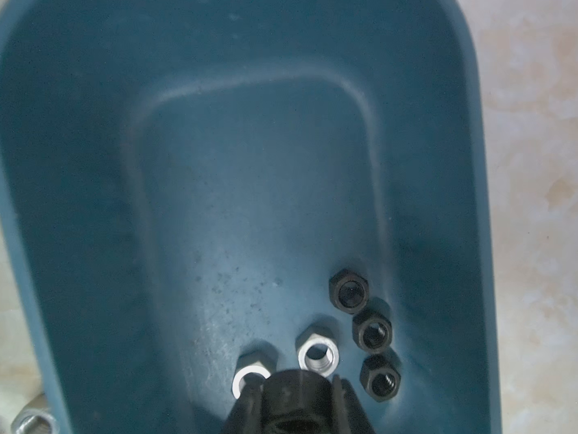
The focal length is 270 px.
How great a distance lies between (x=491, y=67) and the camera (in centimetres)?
16.5

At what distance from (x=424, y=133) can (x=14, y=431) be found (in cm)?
26.3

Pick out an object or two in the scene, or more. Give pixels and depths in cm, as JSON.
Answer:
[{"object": "teal storage box", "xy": [250, 140], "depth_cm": 15.6}, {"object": "black nut", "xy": [294, 410], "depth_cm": 7.6}]

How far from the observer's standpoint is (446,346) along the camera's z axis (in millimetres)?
131

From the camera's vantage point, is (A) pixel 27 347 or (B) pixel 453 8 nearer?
(B) pixel 453 8

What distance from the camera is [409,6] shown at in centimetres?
10.4

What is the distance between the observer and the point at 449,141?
11.0 cm

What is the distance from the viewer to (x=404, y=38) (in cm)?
11.5

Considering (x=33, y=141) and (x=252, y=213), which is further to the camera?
(x=252, y=213)

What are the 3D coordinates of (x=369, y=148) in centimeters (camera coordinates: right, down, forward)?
(4.8, -3.7, 16.1)

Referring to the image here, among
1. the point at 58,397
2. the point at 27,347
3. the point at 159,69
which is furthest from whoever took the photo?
the point at 27,347

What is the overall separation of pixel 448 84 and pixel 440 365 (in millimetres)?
125

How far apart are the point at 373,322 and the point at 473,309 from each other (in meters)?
0.06

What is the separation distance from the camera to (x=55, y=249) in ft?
0.33

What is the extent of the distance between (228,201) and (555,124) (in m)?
0.21

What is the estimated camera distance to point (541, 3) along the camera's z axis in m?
0.17

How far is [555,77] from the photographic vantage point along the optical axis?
0.17 metres

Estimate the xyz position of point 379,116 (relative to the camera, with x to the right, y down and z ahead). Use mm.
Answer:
(51, -52, 155)
